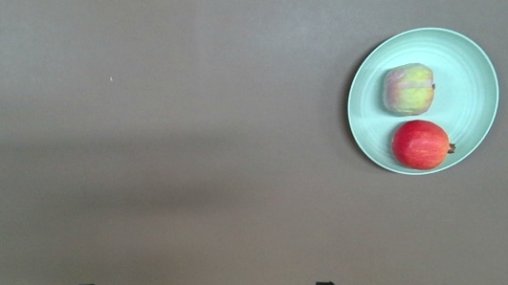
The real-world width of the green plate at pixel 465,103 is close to 22.6 cm.
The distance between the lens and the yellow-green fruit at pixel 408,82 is 51.8 cm.
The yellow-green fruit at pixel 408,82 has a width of 6.6 cm.
